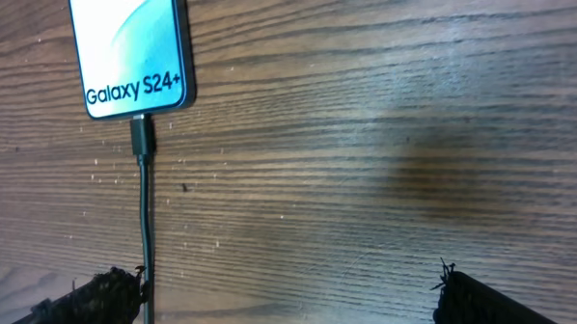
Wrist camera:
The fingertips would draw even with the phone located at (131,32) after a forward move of 11cm.
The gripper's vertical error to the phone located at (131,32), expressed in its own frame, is 7cm up.
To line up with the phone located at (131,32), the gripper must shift left.
